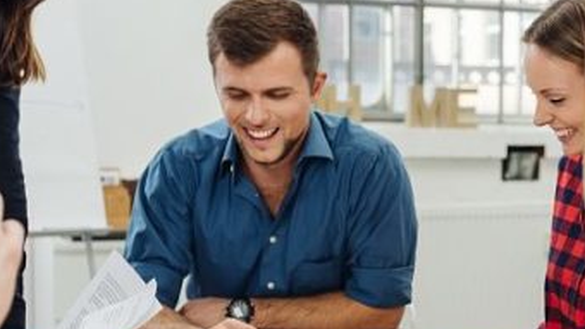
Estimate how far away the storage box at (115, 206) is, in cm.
431.2
